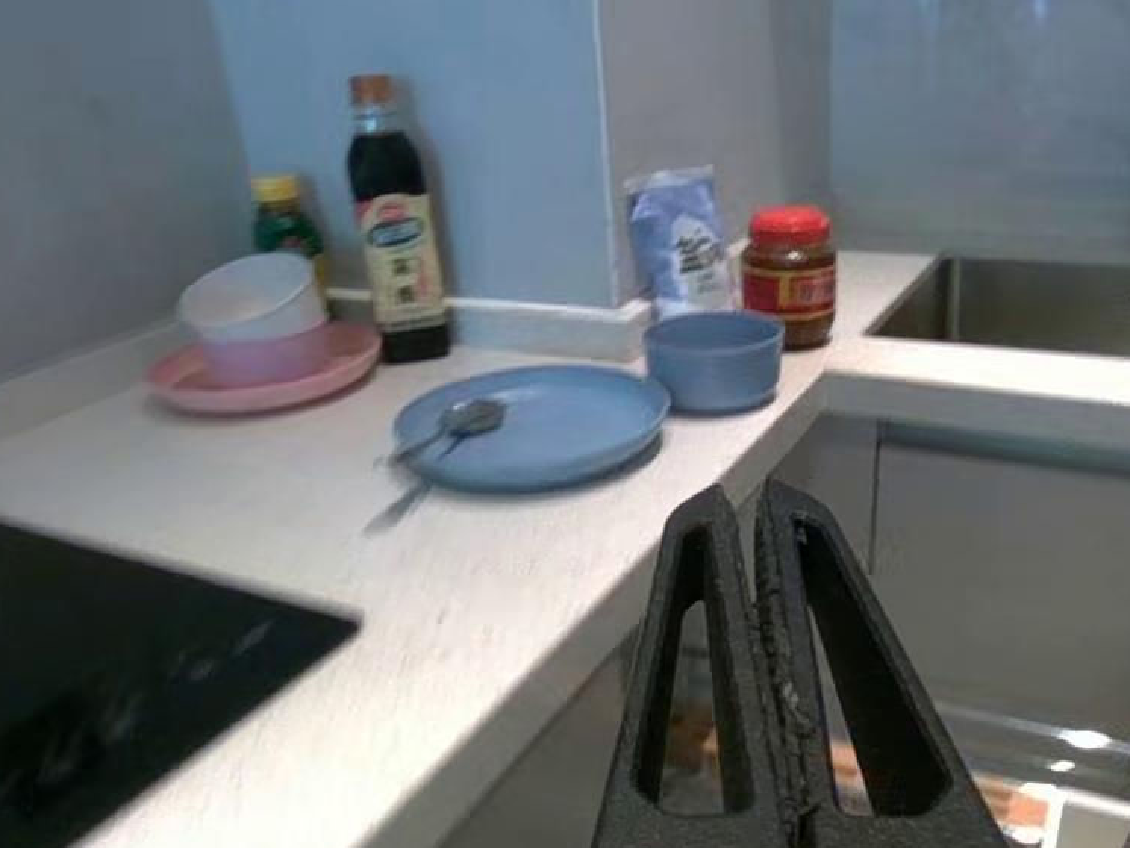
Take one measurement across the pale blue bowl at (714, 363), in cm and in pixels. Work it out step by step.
Actual span ~ 10.2 cm
Edge pixels: (649, 363), (779, 363)
Apparent span = 779 - 649 = 130 px
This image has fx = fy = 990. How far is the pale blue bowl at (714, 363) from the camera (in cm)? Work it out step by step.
Distance = focal length * actual span / apparent span = 990 * 10.2 / 130 = 77.7 cm
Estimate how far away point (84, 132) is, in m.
0.839
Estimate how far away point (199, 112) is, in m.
0.935
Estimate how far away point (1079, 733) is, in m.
0.925
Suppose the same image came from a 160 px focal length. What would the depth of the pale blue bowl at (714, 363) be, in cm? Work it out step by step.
Distance = focal length * actual span / apparent span = 160 * 10.2 / 130 = 12.6 cm
